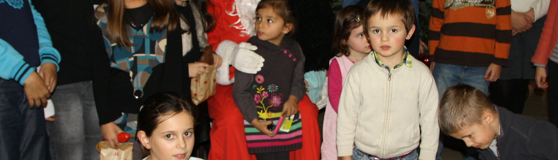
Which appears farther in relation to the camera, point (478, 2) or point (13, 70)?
point (478, 2)

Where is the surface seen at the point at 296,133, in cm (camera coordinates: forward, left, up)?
(275, -9, -29)

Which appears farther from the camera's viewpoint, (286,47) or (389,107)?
(286,47)

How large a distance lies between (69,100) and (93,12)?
0.44 metres

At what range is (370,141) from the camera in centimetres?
222

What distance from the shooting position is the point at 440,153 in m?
3.25

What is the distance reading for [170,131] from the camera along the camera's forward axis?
1.91 metres

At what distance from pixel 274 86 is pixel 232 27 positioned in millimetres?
543

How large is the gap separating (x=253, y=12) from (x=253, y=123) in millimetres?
724

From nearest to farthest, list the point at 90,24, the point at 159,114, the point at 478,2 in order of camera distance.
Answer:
the point at 159,114 < the point at 90,24 < the point at 478,2

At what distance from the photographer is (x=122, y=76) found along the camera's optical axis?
2.38 m

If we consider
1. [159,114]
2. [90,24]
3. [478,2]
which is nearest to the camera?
[159,114]

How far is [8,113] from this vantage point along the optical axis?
222cm

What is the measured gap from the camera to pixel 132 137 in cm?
247

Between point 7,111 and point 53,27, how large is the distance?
17.3 inches

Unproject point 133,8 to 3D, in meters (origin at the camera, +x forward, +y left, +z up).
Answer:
(2.39, 0.70, 0.34)

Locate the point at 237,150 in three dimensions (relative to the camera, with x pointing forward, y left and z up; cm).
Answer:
(272, 22, -38)

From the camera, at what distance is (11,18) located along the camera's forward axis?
7.22 ft

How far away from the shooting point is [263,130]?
2663mm

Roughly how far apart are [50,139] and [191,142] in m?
0.97

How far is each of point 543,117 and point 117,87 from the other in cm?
394

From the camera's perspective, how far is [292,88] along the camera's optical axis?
2755 millimetres

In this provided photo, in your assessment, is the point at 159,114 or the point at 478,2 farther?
the point at 478,2
